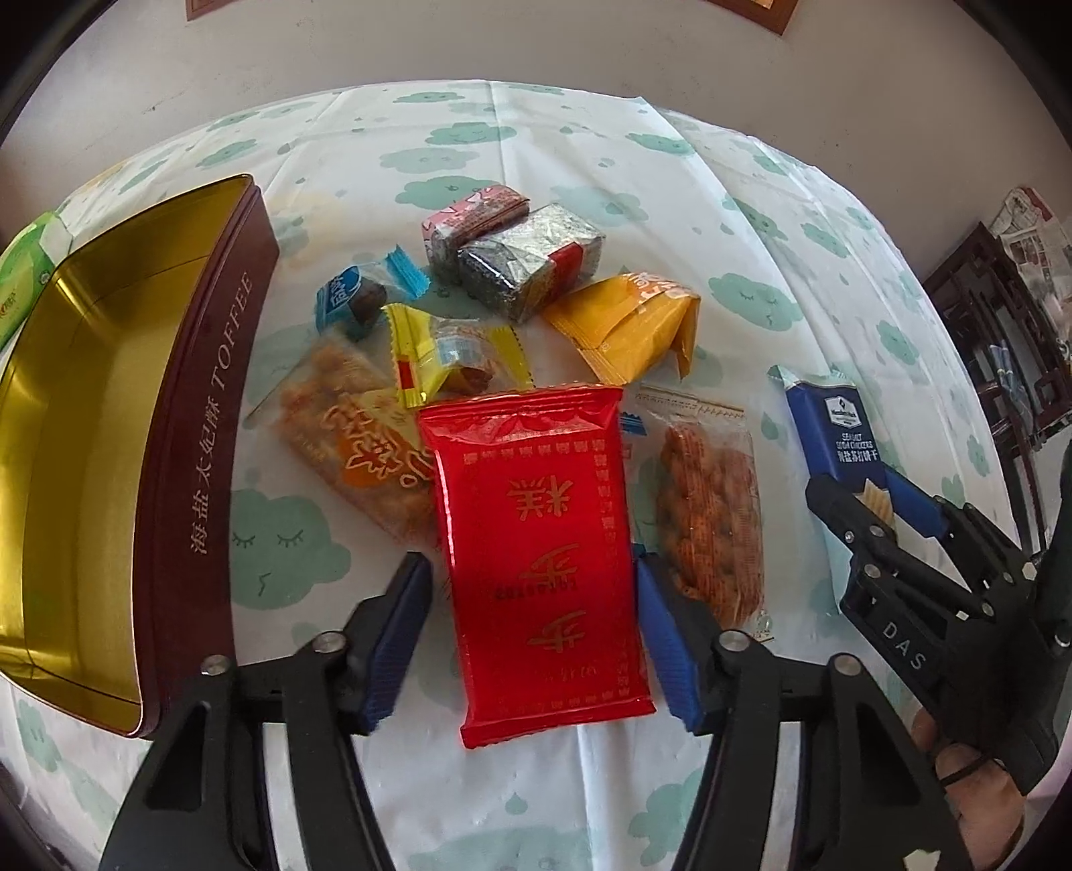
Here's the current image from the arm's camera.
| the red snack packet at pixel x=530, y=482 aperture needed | 50 mm. |
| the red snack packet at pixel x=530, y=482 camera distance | 113 mm. |
